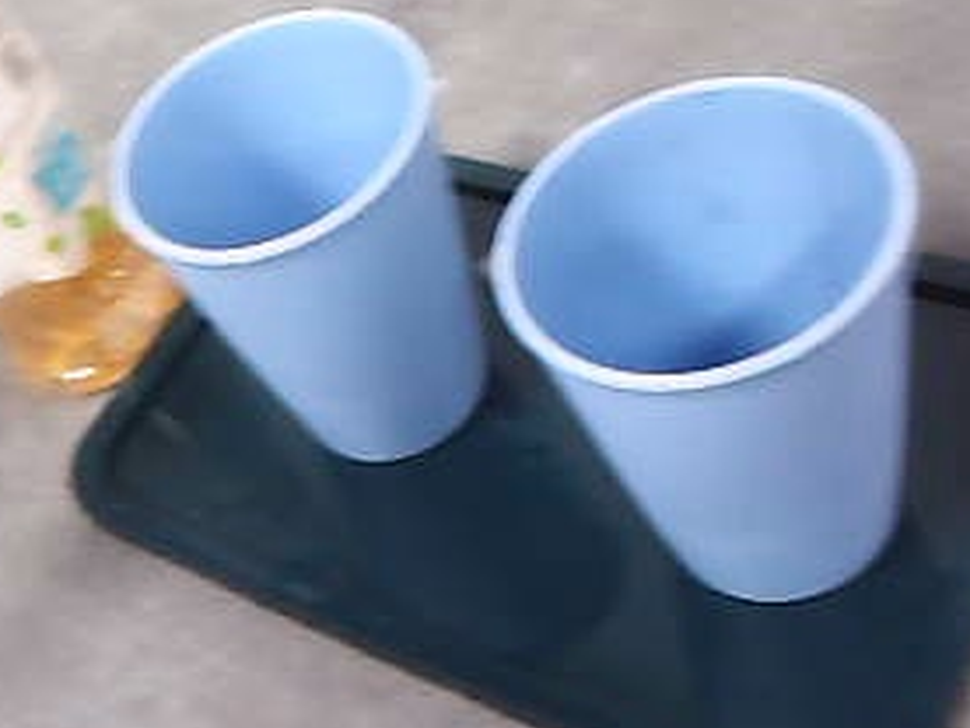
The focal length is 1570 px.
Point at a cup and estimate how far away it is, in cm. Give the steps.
Pixel: (698, 257)
Endpoints: (687, 569), (709, 83)
Span in pixels = √((709 - 687)² + (569 - 83)²) = 486 px
Actual span ≈ 11.5 cm
Depth = focal length · actual span / span in pixels = 1570 · 11.5 / 486 = 37.2 cm
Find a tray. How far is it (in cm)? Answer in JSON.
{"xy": [558, 617], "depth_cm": 40.7}
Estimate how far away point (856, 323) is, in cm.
29.7
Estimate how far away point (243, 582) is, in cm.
44.8
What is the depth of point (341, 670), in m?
0.426
